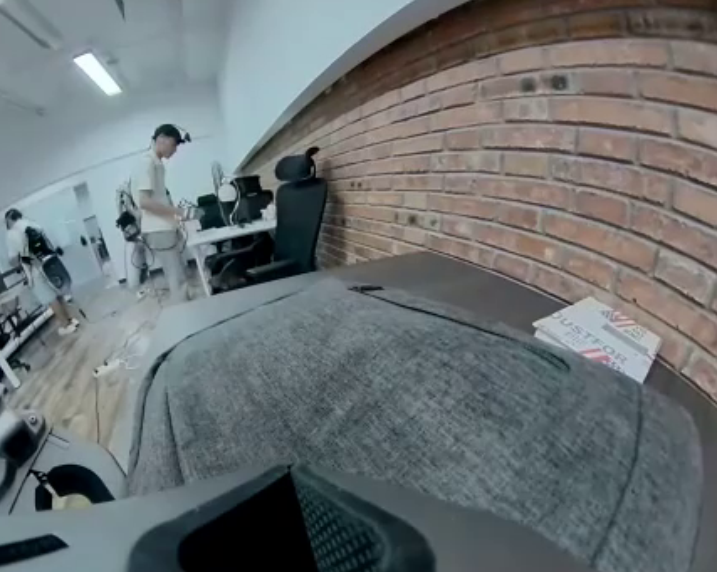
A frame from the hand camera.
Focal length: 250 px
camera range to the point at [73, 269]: 2.9 m
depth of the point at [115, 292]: 2.9 m
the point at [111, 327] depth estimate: 1.8 m
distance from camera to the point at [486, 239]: 0.7 m
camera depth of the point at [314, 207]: 1.3 m
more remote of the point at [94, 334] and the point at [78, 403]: the point at [94, 334]
